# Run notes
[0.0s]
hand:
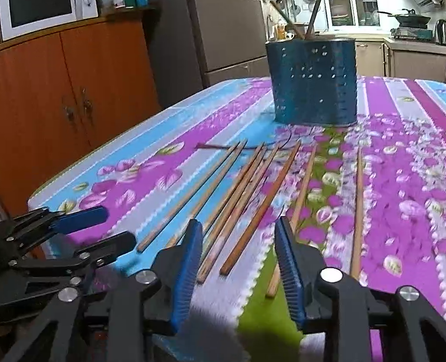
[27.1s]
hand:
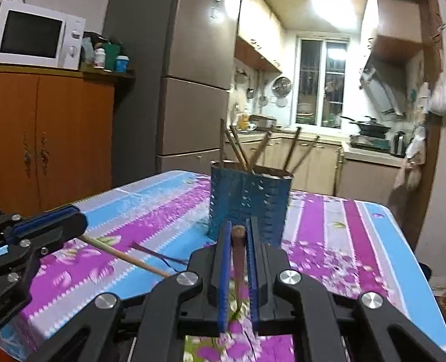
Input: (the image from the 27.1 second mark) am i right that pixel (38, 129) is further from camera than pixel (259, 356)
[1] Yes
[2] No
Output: 1
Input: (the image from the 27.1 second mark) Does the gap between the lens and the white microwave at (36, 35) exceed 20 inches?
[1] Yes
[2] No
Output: 1
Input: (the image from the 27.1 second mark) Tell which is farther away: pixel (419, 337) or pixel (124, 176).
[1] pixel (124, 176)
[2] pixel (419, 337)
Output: 1
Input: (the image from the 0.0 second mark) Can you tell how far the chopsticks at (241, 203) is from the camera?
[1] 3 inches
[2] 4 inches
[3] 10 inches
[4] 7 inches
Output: 3
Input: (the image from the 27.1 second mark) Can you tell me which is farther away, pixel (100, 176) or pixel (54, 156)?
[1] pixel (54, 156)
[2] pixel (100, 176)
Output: 2
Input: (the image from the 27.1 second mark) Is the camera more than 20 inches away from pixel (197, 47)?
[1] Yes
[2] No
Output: 1
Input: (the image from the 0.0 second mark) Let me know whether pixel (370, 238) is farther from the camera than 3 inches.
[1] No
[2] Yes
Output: 2
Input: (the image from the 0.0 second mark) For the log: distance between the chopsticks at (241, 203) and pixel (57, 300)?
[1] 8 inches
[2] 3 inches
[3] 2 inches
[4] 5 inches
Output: 1
